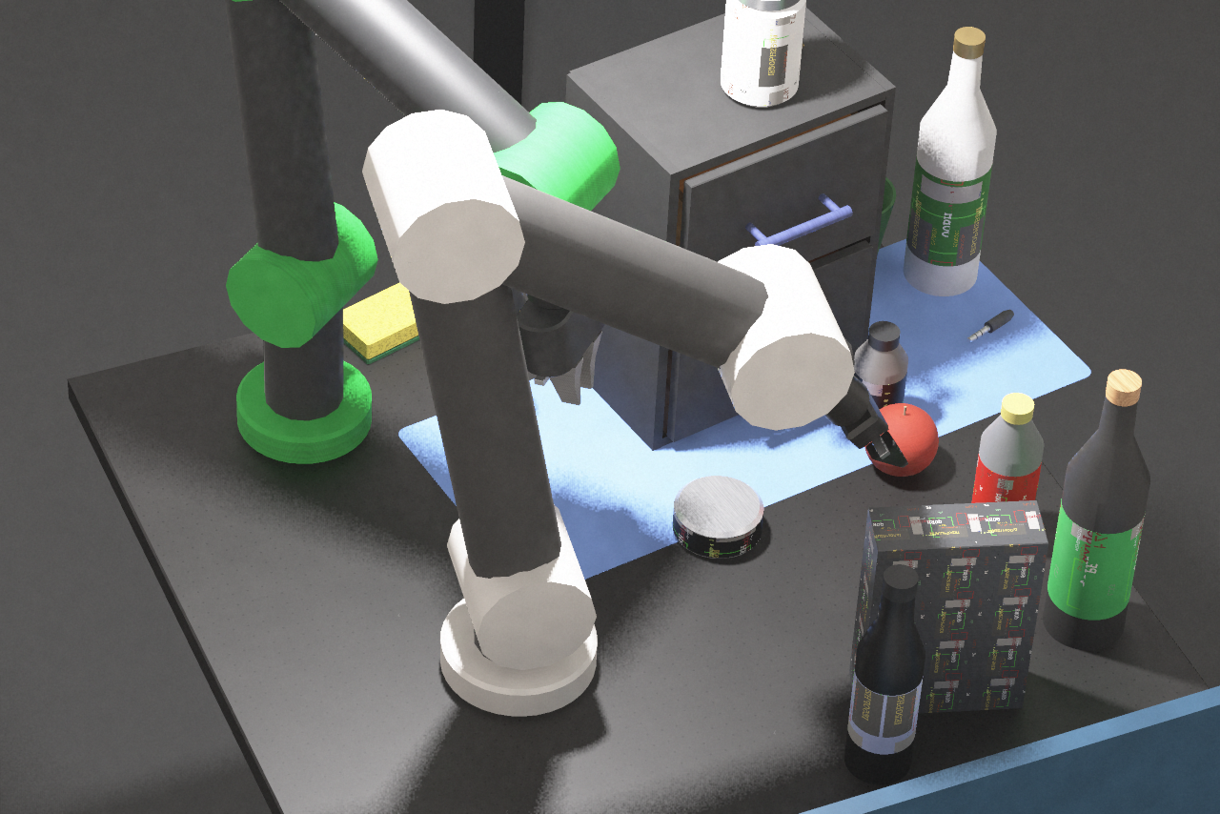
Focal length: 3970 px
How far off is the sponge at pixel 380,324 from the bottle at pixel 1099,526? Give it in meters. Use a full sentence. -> Taking depth into account, the bottle at pixel 1099,526 and the sponge at pixel 380,324 are 0.78 meters apart.
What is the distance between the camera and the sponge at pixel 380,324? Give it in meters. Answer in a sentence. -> The distance between the camera and the sponge at pixel 380,324 comes out to 3.92 meters.
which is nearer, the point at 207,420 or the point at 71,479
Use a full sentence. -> Depth-wise, of the point at 207,420 and the point at 71,479, the nearer is the point at 207,420.
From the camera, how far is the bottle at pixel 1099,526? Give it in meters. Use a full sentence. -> Measured from the camera, the bottle at pixel 1099,526 is 3.56 meters away.
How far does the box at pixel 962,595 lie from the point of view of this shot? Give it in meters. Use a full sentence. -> In this image, the depth of the box at pixel 962,595 is roughly 3.50 meters.
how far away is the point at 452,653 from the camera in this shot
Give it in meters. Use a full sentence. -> Relative to the camera, the point at 452,653 sits at a depth of 3.58 meters.
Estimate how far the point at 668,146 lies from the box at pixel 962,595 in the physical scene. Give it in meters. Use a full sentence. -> The box at pixel 962,595 and the point at 668,146 sit about 0.50 meters from each other.
